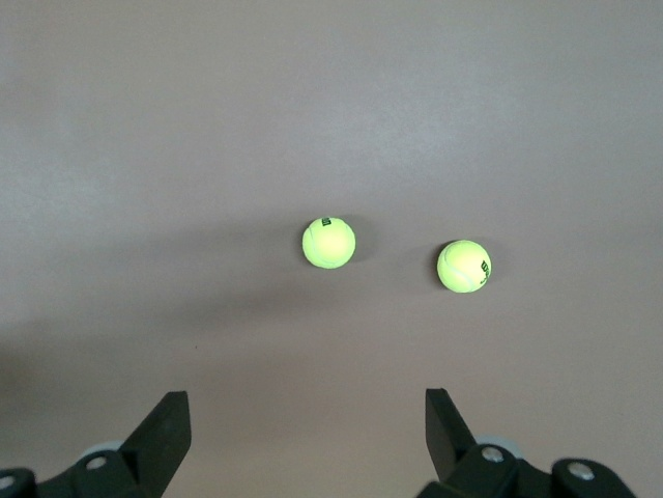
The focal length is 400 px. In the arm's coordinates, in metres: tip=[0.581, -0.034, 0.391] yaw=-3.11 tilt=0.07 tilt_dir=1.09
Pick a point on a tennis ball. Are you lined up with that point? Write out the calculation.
Tennis ball: at (327, 241)
Spot straight below the gripper: (331, 251)
Gap right in the picture ~ -0.004 m
Gap up in the picture ~ 0.013 m
Picture right, in the arm's axes = (cos(yaw), sin(yaw)) = (cos(-3.11), sin(-3.11)) = (-1.000, -0.032)
Picture up, in the arm's axes = (-sin(yaw), cos(yaw)) = (0.032, -1.000)
Move = gap right * picture right + gap up * picture up = -0.004 * (-1.000, -0.032) + 0.013 * (0.032, -1.000) = (0.004, -0.013) m
Goal = tip + move = (0.581, -0.034) + (0.004, -0.013) = (0.585, -0.047) m
Length of the move = sqrt(0.004**2 + (-0.013)**2) = 0.014 m
Lined up (within 0.02 m)? 0.014 < 0.02, so yes
